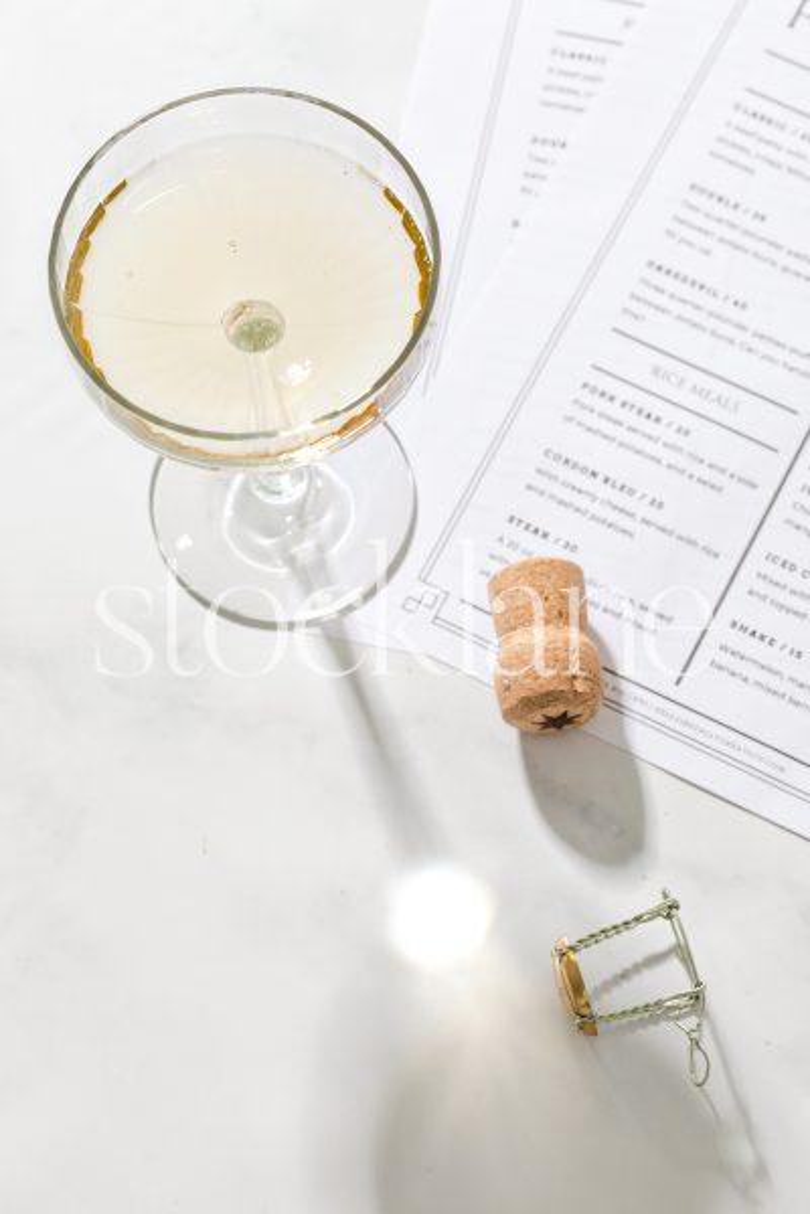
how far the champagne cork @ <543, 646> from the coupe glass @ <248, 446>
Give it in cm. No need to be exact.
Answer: 10 cm
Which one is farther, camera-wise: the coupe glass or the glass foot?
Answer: the glass foot
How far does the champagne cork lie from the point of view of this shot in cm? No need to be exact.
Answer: 55 cm
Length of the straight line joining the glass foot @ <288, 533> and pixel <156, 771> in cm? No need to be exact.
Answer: 8 cm
